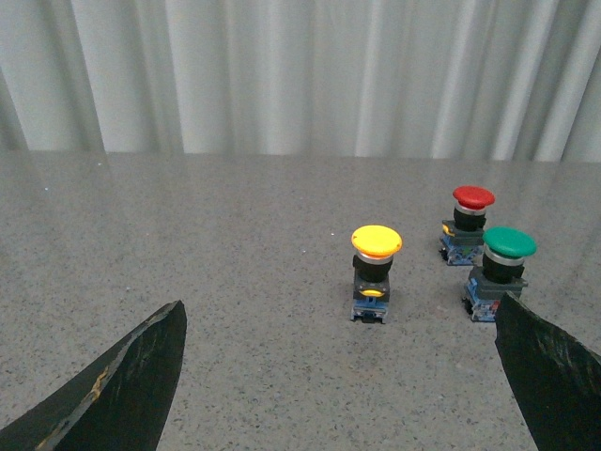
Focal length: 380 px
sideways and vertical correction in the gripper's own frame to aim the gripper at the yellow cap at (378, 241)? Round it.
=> 5 centimetres right and 8 centimetres down
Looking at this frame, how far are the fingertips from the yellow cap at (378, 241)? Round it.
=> 19 centimetres
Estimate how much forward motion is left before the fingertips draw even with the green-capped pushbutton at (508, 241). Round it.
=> 16 centimetres
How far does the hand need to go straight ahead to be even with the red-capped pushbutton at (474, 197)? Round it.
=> 24 centimetres
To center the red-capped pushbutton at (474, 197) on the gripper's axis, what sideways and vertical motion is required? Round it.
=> 16 centimetres right and 8 centimetres down
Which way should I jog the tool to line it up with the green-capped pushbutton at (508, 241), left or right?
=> right
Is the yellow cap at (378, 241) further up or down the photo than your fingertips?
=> up
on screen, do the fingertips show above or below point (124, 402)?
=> above
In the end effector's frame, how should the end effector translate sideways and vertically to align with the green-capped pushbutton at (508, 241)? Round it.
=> 15 centimetres right and 8 centimetres down
